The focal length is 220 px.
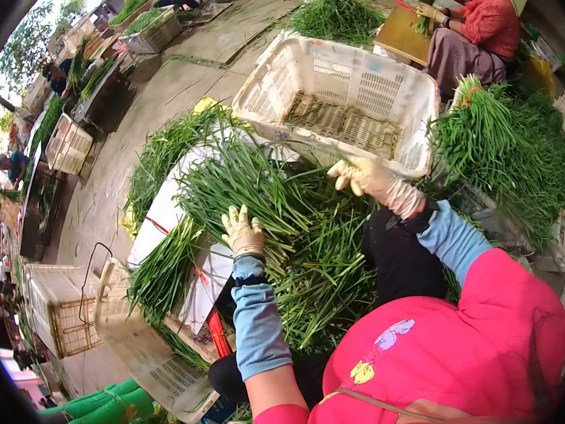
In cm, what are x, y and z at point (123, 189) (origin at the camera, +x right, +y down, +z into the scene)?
(-103.5, -12.6, 112.3)

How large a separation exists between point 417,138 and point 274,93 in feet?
2.05

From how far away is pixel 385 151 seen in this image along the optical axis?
928mm

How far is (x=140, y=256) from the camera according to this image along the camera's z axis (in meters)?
0.67

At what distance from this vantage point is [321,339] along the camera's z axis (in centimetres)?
54.3

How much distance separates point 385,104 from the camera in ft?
2.81

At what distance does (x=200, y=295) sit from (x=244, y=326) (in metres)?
0.32

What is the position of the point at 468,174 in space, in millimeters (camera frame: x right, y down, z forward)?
(560, -105, 467)

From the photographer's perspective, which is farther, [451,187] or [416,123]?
[416,123]

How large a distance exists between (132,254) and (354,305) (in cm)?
80.6

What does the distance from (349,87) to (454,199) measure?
27.19 inches

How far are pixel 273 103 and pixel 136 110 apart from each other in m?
1.17

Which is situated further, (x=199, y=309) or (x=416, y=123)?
(x=416, y=123)

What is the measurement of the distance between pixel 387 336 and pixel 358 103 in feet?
3.36

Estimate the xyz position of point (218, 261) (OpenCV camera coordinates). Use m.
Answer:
(-0.190, 0.147, 0.616)

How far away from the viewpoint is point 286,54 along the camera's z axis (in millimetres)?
759

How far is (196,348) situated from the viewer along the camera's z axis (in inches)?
21.53

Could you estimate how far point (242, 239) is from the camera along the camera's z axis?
0.49 metres

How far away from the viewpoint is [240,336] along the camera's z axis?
0.34 m

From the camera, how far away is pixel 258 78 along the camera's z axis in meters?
0.71
